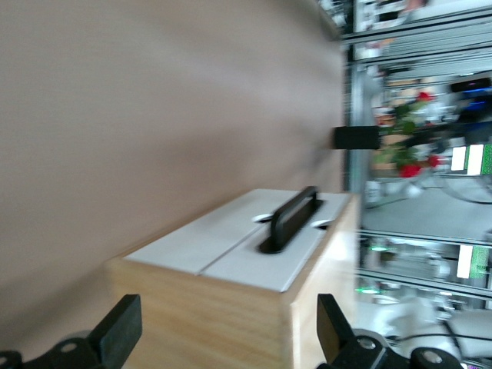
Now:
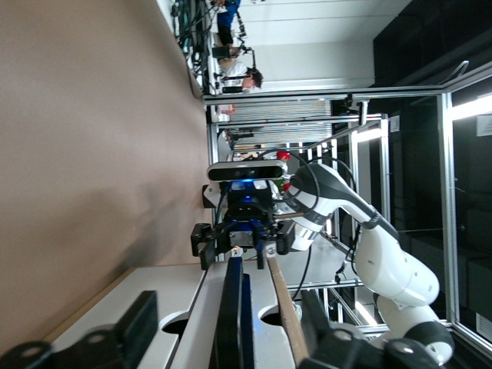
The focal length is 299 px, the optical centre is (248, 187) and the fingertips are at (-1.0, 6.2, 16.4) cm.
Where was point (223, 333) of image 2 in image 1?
[272, 221]
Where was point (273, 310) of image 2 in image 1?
[328, 223]
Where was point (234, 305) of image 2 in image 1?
[286, 208]
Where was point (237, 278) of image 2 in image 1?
[302, 197]
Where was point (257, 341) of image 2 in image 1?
[298, 234]
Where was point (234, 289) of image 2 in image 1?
[294, 201]
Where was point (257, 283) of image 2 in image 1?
[330, 207]
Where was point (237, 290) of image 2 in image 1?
[297, 203]
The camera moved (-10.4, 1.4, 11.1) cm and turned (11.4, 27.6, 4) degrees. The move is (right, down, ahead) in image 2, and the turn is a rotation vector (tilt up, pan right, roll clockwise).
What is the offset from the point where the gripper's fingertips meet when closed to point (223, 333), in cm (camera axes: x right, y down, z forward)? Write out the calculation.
Match in image 1: (272, 221)
Lens distortion: small
Without the rotation = (272, 221) rotated by (-11.4, -27.6, -4) degrees = (123, 294)
Shift in x = 123 - 223 = -100 px
Pixels from centre = 123 - 248 = -125 px
Depth = (focal length · move right - pixels from centre · move ahead) / shift = (299 · (-10.4) - (-125) · 11.1) / (-100) = (-3109.6 - (-1387.5)) / (-100) = -1722.1 / (-100) = 17.2 cm
Right of the camera = (x - centre x) · depth / focal length = (223 - 248) · 17.2 / 299 = -1.4 cm
Down from the camera = (y - centre y) · depth / focal length = (333 - 187) · 17.2 / 299 = 8.4 cm
From the fingertips = (right, down, depth) - fingertips = (-1.4, 8.4, 17.2) - (-1.0, 6.2, 16.4) = (-0.4, 2.2, 0.8) cm
Between the fingers? no
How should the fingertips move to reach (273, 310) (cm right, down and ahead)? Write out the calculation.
Match in image 1: (328, 223)
Lens distortion: small
Without the rotation = (328, 223) rotated by (-11.4, -27.6, -4) degrees = (186, 285)
Shift in x = 186 - 273 = -87 px
Pixels from centre = 186 - 248 = -62 px
Depth = (focal length · move right - pixels from centre · move ahead) / shift = (299 · (-10.4) - (-62) · 11.1) / (-87) = (-3109.6 - (-688.2)) / (-87) = -2421.4 / (-87) = 27.8 cm
Right of the camera = (x - centre x) · depth / focal length = (273 - 248) · 27.8 / 299 = 2.3 cm
Down from the camera = (y - centre y) · depth / focal length = (310 - 187) · 27.8 / 299 = 11.4 cm
From the fingertips = (right, down, depth) - fingertips = (2.3, 11.4, 27.8) - (-1.0, 6.2, 16.4) = (3.3, 5.2, 11.4) cm
Between the fingers? no
